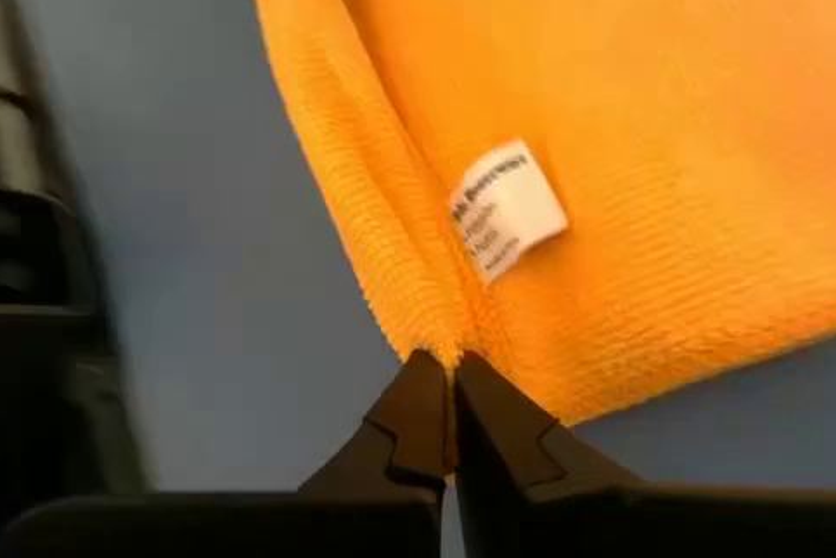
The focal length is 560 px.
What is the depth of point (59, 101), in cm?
22.2
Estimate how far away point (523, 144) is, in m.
0.122
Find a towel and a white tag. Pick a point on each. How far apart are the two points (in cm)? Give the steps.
Towel: pixel (641, 158), depth ≈ 11.8 cm
White tag: pixel (508, 210), depth ≈ 12.0 cm
Offset across the image ≈ 3.0 cm
Depth offset = 12.0 − 11.8 = 0.2 cm
Total distance = √(offset across the image² + depth offset²) = √(3.0² + 0.2²) = 3.0 cm
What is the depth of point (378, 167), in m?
0.130
